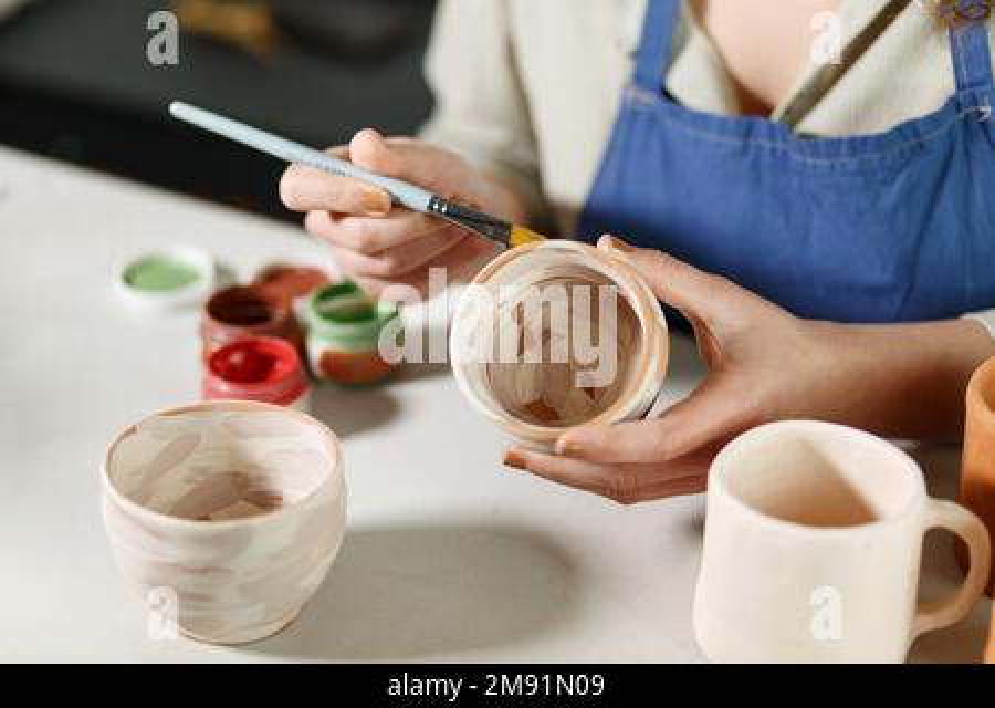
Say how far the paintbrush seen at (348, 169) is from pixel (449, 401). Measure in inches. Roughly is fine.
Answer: About 5 inches.
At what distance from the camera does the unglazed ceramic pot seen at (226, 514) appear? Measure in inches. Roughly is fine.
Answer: About 36 inches.
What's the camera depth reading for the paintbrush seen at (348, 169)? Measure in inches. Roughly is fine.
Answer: About 38 inches.
